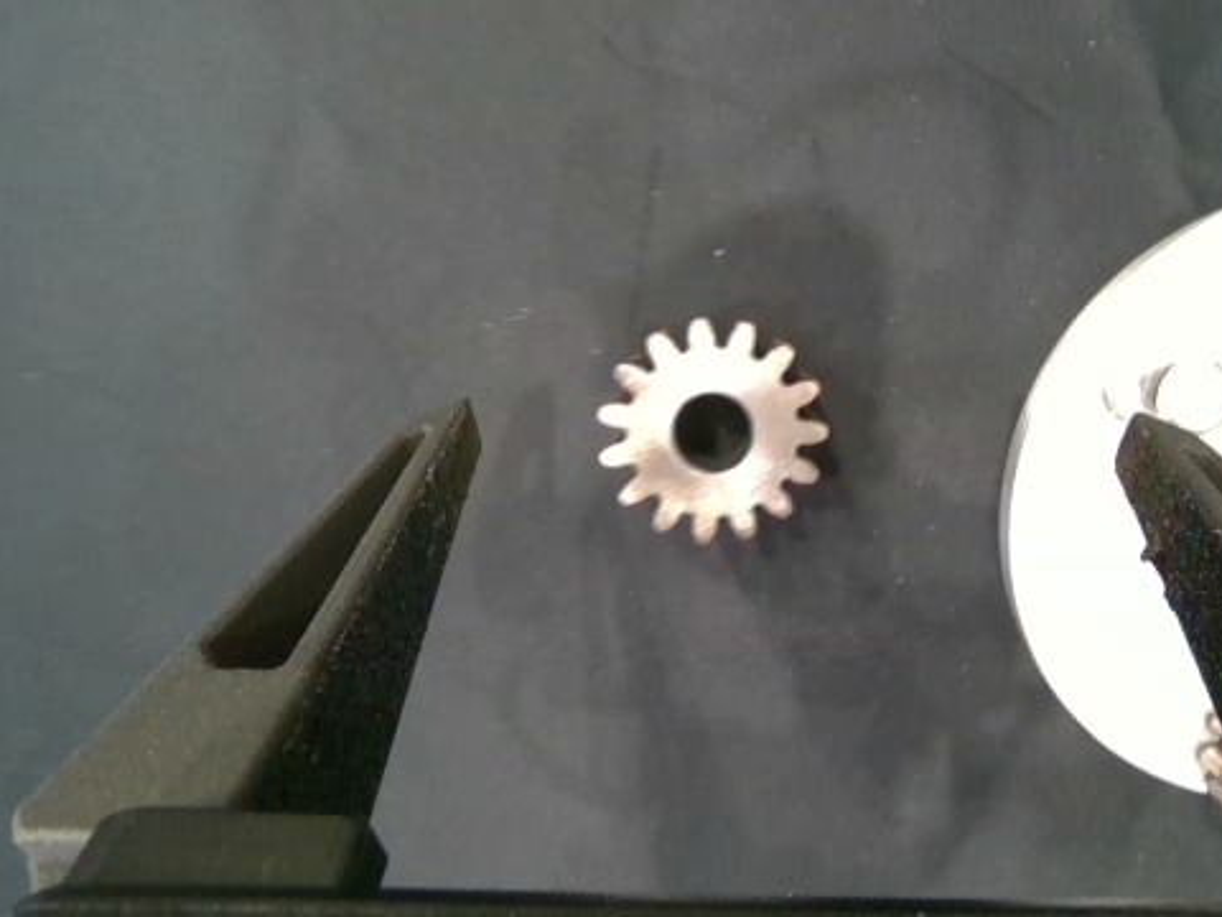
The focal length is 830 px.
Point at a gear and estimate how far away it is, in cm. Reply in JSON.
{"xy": [716, 431], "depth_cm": 17.6}
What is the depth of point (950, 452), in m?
0.181
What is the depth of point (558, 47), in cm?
16.4
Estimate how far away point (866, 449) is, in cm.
18.1
